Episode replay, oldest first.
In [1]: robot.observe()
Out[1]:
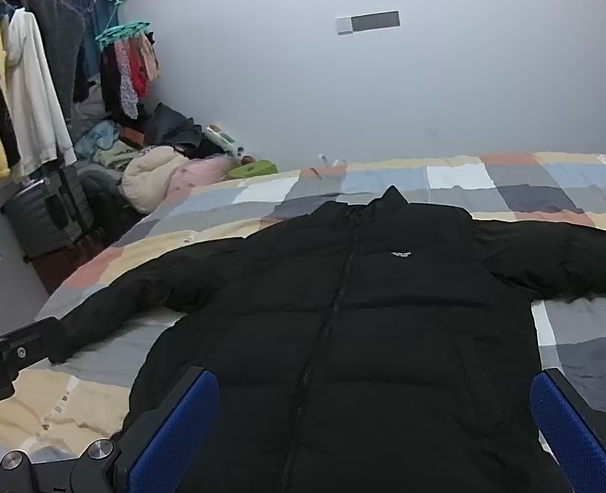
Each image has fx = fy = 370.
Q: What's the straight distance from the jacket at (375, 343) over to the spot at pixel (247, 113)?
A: About 2.023 meters
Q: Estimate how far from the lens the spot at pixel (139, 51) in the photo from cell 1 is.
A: About 1.761 meters
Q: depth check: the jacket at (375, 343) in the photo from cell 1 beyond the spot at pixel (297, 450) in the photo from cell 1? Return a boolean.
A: True
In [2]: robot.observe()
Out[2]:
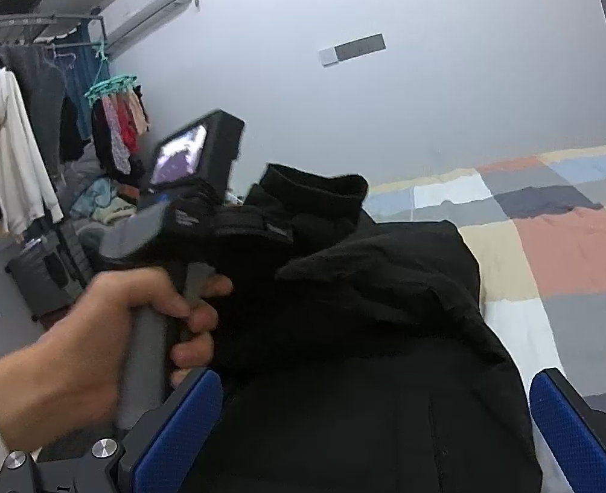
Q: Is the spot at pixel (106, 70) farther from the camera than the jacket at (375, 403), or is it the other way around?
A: The spot at pixel (106, 70)
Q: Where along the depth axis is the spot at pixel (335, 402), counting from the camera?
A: About 0.295 meters
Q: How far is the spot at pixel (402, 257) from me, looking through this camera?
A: About 0.374 meters
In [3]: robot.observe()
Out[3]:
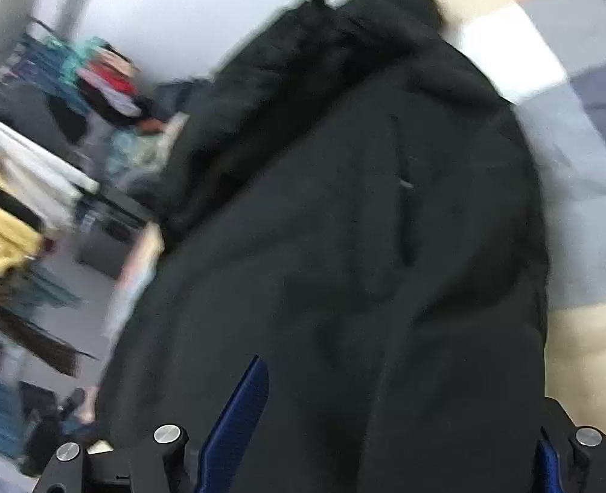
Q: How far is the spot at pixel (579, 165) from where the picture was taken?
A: About 0.152 meters
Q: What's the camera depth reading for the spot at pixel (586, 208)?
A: About 0.139 meters
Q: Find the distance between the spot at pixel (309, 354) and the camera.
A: About 0.166 meters
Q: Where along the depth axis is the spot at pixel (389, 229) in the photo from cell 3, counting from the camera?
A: About 0.185 meters
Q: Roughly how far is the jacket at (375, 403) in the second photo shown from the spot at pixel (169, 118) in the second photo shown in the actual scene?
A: About 2.363 meters
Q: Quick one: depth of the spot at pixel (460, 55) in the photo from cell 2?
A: About 1.571 meters
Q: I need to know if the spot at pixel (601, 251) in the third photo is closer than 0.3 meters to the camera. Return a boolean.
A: True
